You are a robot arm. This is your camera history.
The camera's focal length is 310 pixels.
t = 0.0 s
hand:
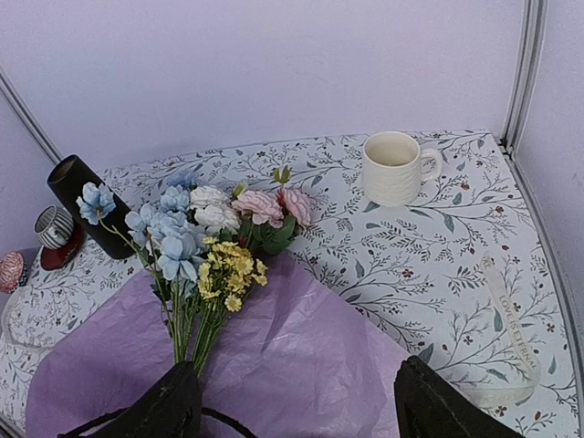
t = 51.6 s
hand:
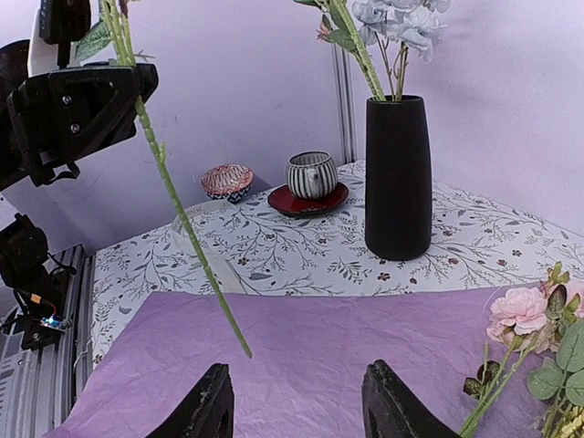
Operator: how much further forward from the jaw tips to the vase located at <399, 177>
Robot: 11.0 in
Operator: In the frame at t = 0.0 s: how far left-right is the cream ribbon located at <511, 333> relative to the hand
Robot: right 11.1 in
